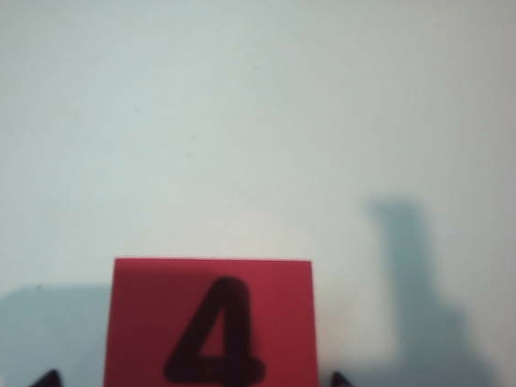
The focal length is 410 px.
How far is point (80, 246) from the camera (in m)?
0.15
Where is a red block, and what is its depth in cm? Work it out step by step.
Location: (211, 348)
Edge pixels: (107, 349), (315, 349)
Size in pixels = 315 - 107 = 208 px
Real size ≈ 4.8 cm
Distance = focal length * real size / size in pixels = 410 * 4.8 / 208 = 9.5 cm
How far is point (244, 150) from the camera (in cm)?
16.6
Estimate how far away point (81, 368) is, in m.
0.14
